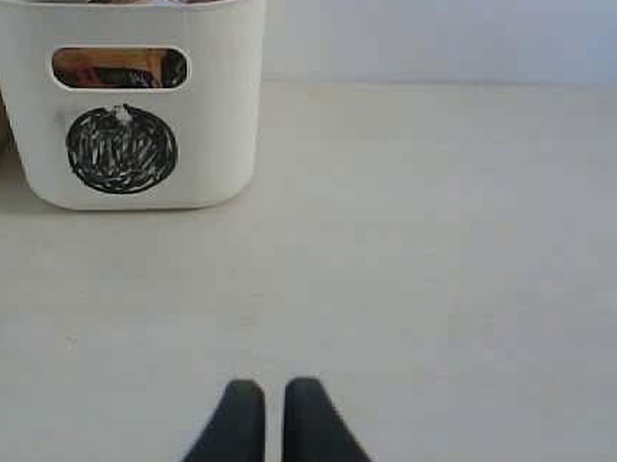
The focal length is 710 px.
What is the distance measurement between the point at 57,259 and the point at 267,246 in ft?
0.427

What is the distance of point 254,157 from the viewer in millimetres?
509

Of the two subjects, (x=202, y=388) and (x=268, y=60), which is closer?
(x=202, y=388)

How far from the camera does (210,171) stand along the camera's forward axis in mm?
463

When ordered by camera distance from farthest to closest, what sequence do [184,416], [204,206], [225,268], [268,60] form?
1. [268,60]
2. [204,206]
3. [225,268]
4. [184,416]

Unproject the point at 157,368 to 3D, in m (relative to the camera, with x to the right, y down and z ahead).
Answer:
(-0.078, 0.071, 0.364)

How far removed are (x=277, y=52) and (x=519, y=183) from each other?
0.256m

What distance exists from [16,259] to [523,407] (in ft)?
0.994

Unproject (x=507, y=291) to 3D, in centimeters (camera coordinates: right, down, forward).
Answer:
(11.8, 3.6, 42.9)

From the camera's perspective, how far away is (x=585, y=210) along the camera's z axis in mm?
510

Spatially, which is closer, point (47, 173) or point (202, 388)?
point (202, 388)

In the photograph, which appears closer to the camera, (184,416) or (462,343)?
(184,416)

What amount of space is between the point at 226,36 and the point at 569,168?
29.6cm

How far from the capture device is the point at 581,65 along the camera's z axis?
2.199 feet

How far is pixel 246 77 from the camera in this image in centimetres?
44.1

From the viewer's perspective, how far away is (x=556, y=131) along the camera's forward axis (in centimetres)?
61.3

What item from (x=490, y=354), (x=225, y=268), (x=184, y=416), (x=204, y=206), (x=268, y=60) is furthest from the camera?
(x=268, y=60)

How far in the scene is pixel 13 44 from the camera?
1.302 ft

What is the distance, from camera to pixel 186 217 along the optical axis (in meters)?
0.479

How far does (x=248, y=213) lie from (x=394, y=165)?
5.13 inches

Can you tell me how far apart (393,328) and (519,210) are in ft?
0.533

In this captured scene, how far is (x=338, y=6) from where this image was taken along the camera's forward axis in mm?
633

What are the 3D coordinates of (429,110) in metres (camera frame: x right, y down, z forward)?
(0.106, -0.106, 0.635)
